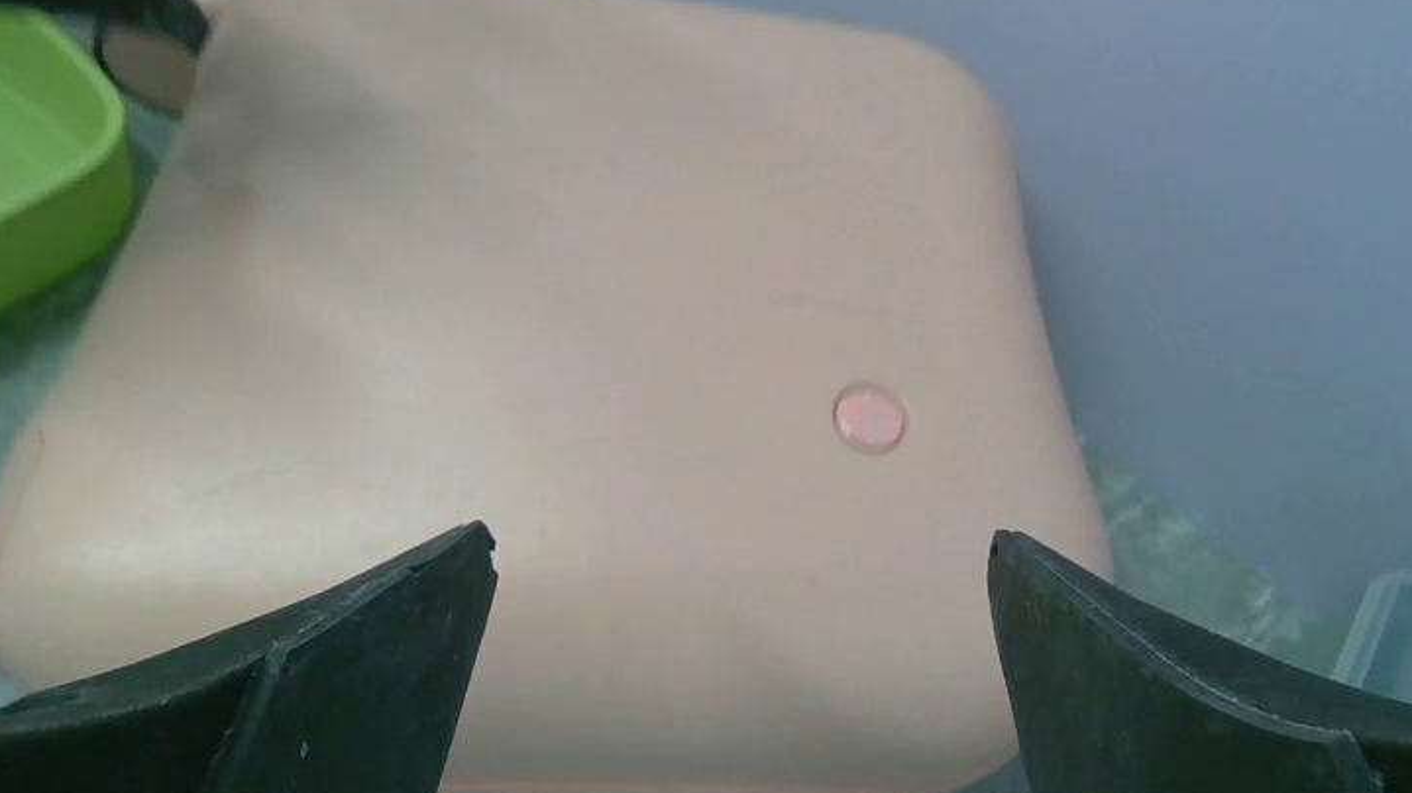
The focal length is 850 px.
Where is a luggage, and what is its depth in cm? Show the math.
Pixel: (570, 328)
Endpoints: (84, 332), (1092, 495)
Apparent size = √((1092 − 84)² + (495 − 332)²) = 1021 px
True size ≈ 36.1 cm
Depth = focal length × true size / apparent size = 850 × 36.1 / 1021 = 30.1 cm
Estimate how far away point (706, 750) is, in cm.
29.3
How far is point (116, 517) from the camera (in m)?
0.247
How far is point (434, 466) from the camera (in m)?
0.273
